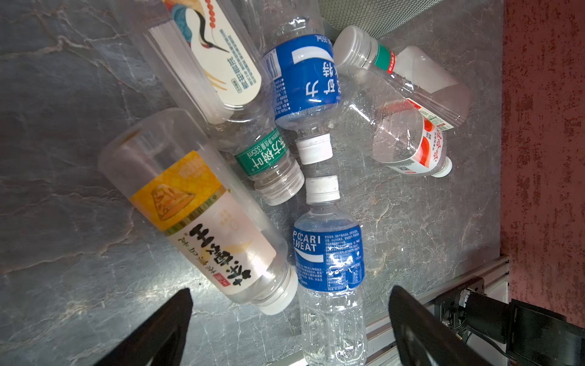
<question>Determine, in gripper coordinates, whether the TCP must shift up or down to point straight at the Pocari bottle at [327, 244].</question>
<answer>down</answer>
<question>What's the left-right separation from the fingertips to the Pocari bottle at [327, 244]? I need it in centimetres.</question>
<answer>right 3.2 centimetres</answer>
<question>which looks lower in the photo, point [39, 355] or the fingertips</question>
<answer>point [39, 355]</answer>
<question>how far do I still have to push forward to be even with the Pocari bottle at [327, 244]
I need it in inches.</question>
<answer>2.6 inches</answer>
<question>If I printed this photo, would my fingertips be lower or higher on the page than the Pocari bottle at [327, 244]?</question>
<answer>lower</answer>
